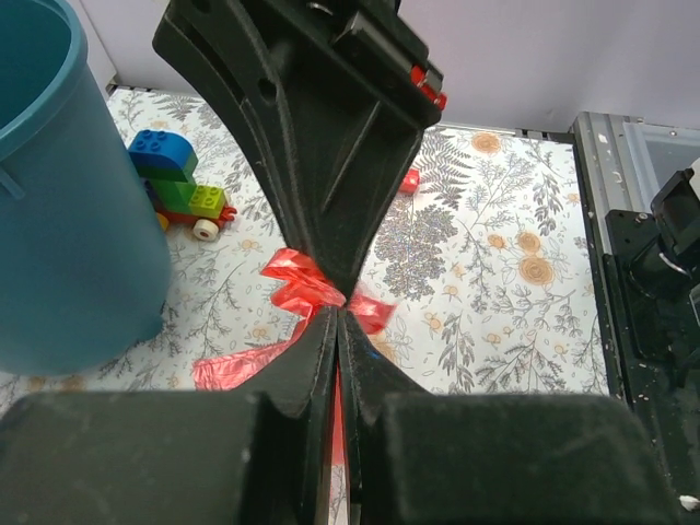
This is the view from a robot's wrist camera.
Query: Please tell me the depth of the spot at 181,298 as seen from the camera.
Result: ~475 millimeters
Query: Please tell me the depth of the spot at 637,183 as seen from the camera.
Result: ~573 millimeters
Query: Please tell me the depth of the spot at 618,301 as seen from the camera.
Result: ~470 millimeters
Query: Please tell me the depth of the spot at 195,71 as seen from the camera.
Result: ~161 millimeters
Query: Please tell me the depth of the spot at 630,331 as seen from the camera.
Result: ~451 millimeters
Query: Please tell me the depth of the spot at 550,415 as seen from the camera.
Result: ~32 millimeters
